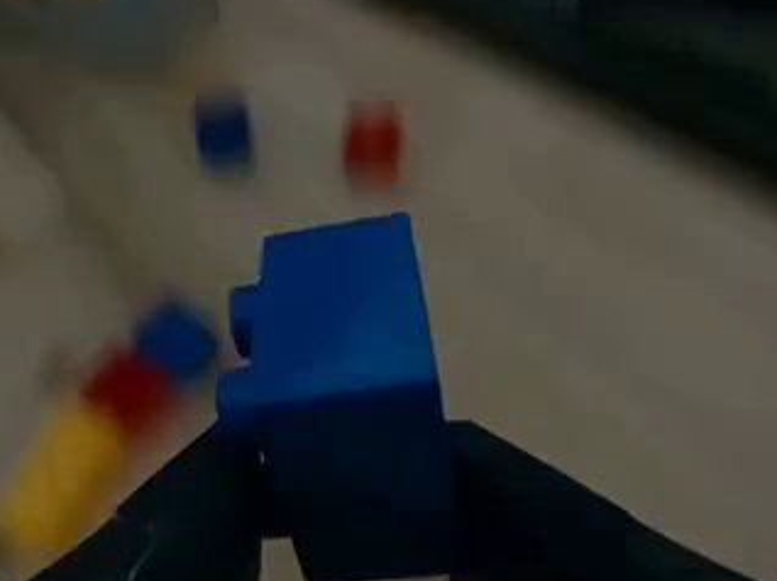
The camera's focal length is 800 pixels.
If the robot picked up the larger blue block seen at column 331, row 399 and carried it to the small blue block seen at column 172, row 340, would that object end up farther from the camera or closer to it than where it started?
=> farther
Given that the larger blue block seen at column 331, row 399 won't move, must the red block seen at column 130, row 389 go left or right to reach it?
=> right
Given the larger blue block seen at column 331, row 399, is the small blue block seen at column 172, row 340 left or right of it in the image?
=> left
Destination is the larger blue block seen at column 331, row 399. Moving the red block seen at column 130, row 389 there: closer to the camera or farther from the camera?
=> closer
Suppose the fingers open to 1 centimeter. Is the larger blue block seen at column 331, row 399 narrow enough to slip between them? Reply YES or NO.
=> NO
